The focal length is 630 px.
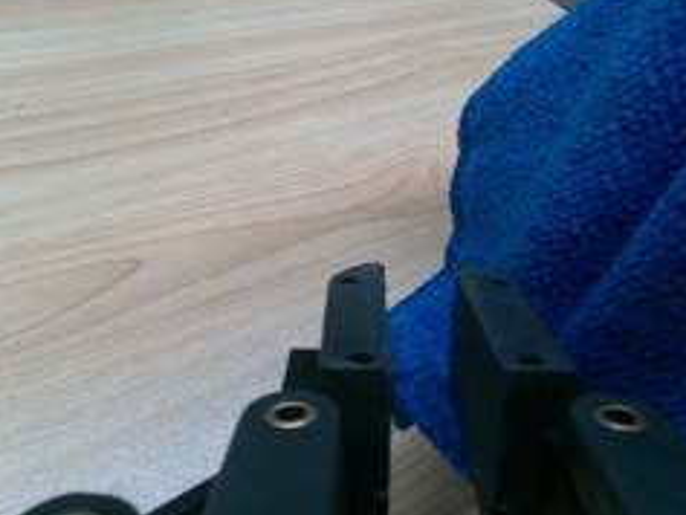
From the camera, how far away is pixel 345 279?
10.1cm

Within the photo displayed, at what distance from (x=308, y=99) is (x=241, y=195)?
59 millimetres

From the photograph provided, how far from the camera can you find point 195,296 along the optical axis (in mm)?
170

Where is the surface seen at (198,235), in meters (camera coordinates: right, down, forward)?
(-0.042, -0.006, 0.185)

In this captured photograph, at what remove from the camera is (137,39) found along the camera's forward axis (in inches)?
9.89

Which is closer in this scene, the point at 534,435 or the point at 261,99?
the point at 534,435

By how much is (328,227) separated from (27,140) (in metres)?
0.100

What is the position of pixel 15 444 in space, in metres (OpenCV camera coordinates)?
(-0.071, 0.041, 0.136)

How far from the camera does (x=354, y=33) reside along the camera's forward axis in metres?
0.279

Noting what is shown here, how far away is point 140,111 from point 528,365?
185mm

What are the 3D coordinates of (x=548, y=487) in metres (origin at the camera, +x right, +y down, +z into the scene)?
(0.026, 0.029, 0.076)

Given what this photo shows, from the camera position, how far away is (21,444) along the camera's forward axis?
13.6 cm

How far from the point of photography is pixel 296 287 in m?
0.177

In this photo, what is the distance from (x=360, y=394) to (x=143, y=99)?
182 millimetres

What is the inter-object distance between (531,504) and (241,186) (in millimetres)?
147

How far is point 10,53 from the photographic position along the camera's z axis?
0.233 metres

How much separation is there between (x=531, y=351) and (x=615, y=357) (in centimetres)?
2.2

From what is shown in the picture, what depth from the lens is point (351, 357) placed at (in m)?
0.078

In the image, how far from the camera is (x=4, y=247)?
0.172 metres

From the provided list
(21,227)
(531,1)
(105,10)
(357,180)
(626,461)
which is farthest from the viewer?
(531,1)

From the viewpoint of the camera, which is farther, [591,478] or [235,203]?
[235,203]

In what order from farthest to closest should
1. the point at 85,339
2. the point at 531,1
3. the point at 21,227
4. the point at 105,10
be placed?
1. the point at 531,1
2. the point at 105,10
3. the point at 21,227
4. the point at 85,339

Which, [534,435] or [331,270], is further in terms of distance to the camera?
[331,270]
